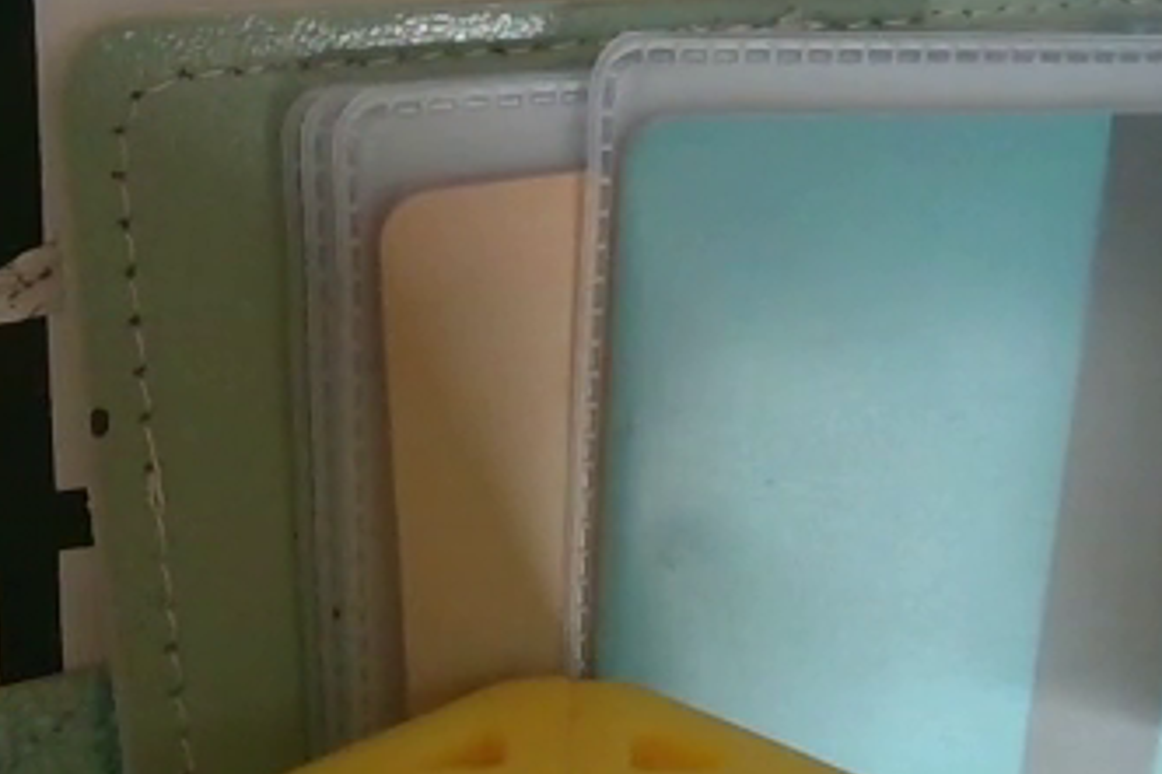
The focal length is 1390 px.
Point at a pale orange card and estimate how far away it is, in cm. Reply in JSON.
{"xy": [481, 260], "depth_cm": 8.5}
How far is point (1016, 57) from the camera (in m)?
0.092
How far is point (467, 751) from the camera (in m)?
0.081
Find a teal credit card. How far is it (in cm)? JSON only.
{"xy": [950, 372], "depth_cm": 9.5}
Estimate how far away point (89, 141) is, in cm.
7.9
